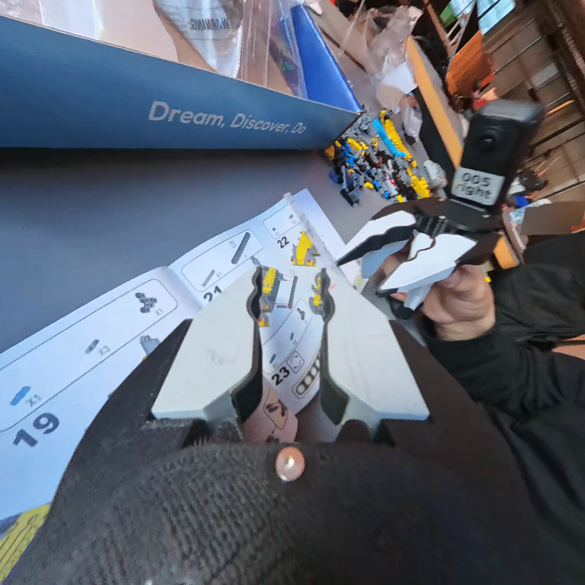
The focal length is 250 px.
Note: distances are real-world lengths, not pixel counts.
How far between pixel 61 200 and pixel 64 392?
9.2 cm

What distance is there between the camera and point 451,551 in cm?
4.0

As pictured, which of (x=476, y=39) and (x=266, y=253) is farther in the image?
(x=476, y=39)

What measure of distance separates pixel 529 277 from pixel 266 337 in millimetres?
1335

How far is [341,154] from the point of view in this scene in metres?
0.336

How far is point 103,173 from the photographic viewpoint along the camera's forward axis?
0.453ft

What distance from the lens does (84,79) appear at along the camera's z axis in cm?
9.7

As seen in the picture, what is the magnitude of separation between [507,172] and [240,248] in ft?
0.735

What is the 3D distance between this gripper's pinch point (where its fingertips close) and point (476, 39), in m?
1.311

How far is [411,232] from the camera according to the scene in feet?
0.739

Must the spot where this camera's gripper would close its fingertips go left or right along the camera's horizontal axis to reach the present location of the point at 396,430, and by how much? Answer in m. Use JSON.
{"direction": "right", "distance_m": 0.025}

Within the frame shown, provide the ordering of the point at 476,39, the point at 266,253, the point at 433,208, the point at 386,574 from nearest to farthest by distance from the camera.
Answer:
1. the point at 386,574
2. the point at 266,253
3. the point at 433,208
4. the point at 476,39

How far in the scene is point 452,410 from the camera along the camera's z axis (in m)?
0.063

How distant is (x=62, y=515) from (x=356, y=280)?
0.873 feet

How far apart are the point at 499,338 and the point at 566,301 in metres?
1.023

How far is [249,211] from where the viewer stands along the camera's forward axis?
202 mm

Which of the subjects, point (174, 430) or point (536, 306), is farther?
point (536, 306)

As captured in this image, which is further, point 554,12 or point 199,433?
point 554,12

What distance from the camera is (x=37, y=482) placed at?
9.0 cm

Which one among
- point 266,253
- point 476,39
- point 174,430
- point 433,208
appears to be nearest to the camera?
point 174,430

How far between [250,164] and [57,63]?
0.473 ft

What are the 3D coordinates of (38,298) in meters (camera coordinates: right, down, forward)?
(-0.110, 0.002, 0.106)

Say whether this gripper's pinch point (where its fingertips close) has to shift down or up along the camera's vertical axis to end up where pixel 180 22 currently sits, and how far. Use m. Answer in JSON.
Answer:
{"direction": "up", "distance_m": 0.197}

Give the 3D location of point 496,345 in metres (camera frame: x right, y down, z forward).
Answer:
(0.279, 0.073, 0.335)

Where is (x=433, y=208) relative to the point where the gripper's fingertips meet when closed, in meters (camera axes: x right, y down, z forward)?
(0.136, -0.066, 0.085)

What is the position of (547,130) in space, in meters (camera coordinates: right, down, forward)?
(4.788, -3.039, 4.605)

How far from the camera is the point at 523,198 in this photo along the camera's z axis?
1.068m
